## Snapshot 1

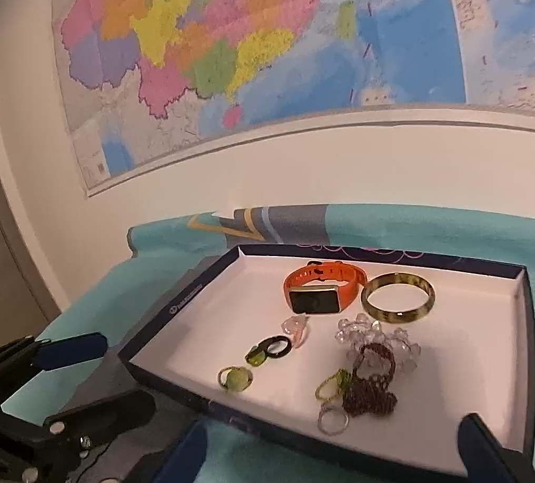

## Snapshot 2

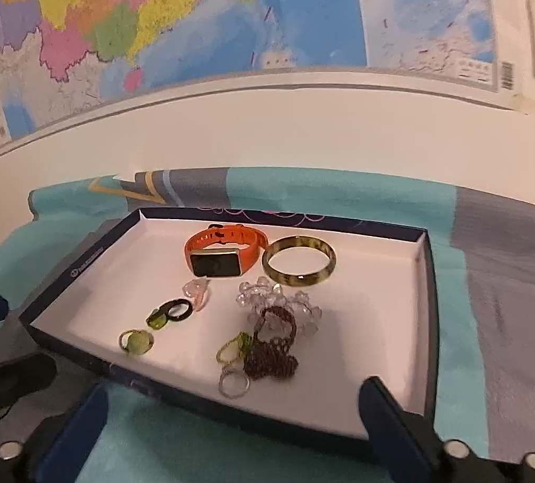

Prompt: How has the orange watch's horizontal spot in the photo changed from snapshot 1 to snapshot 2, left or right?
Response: Left

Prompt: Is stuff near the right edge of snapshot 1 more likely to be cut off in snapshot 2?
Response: No

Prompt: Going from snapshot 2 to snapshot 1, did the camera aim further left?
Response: Yes

